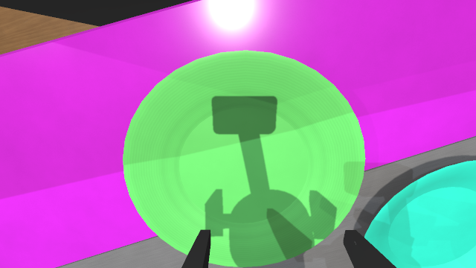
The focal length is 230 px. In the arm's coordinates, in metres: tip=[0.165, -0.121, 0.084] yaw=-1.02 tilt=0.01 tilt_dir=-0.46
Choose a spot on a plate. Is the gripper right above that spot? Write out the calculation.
Plate: pixel (244, 157)
Spot straight below the gripper: (261, 166)
Offset right in the picture ≈ -0.016 m
Offset up in the picture ≈ 0.009 m
Picture right, in the arm's axes = (cos(yaw), sin(yaw)) = (cos(-1.02), sin(-1.02)) = (0.523, -0.852)
Picture up, in the arm's axes = (-sin(yaw), cos(yaw)) = (0.852, 0.523)
Move = offset right × picture right + offset up × picture up = -0.016 × (0.523, -0.852) + 0.009 × (0.852, 0.523) = (-0.001, 0.018) m
New position = tip + move = (0.165, -0.121) + (-0.001, 0.018) = (0.164, -0.103) m
Length of the move = √((-0.001)² + 0.018²) = 0.018 m
Lined up (within 0.02 m)? 0.018 < 0.02, so yes
